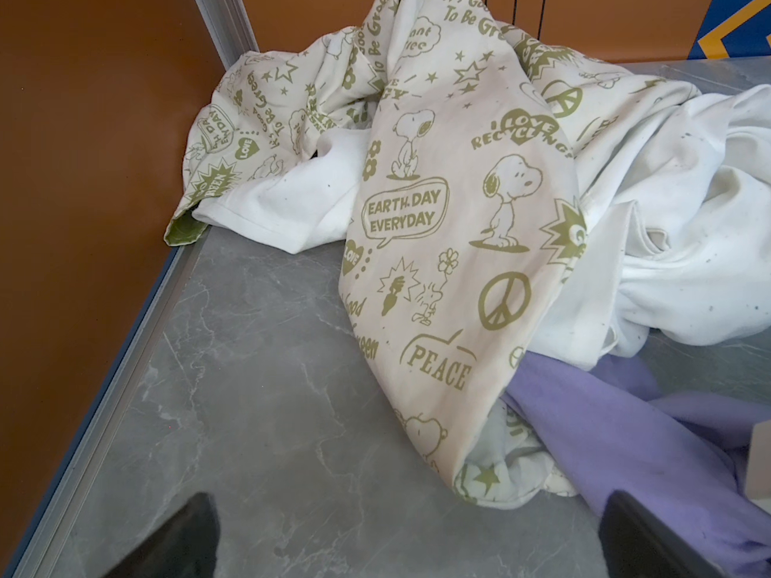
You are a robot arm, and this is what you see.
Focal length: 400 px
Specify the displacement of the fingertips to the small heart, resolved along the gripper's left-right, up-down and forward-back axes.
0.188 meters to the left, then 0.020 meters up, then 0.405 meters forward.
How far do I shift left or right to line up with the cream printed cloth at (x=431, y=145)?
0.014 meters to the right.
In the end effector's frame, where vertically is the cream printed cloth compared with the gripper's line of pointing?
0.050 meters up.
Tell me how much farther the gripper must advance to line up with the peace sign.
About 0.107 meters.
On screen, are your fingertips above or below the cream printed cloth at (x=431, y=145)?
Below.
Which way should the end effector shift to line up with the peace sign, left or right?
Right.
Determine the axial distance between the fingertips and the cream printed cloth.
About 0.214 meters.
